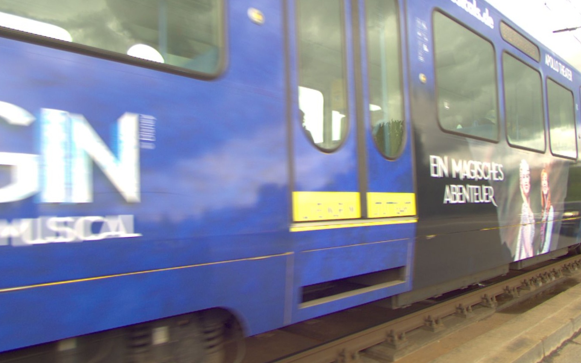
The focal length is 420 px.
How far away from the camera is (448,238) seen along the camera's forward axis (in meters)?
3.97

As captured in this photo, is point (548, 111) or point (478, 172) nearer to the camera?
point (478, 172)

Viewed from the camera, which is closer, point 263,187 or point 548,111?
point 263,187

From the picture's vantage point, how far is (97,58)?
176cm

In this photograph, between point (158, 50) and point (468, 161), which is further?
point (468, 161)

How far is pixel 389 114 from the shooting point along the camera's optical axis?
3.62 meters

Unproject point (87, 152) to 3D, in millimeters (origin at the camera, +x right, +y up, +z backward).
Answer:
(-852, 116, -1713)

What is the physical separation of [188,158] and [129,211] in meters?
0.39

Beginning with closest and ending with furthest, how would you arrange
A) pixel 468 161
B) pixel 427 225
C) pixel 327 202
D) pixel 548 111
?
1. pixel 327 202
2. pixel 427 225
3. pixel 468 161
4. pixel 548 111

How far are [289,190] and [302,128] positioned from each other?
373mm

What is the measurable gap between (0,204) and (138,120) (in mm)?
643

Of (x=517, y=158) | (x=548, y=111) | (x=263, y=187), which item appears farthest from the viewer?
(x=548, y=111)

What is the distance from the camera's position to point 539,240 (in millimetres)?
5827

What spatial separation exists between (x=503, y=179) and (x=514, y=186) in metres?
0.38

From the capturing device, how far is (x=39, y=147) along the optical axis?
1.56m

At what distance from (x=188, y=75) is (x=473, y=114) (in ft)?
29.7

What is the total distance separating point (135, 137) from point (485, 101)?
31.0ft

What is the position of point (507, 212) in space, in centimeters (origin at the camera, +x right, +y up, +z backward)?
(239, -33, -491)

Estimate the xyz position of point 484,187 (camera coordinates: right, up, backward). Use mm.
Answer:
(1933, -64, -4438)

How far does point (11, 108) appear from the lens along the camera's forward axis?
4.99 feet

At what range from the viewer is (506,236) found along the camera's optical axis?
4.97 m

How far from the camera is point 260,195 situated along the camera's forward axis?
2.37 metres

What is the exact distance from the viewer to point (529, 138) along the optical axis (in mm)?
6358
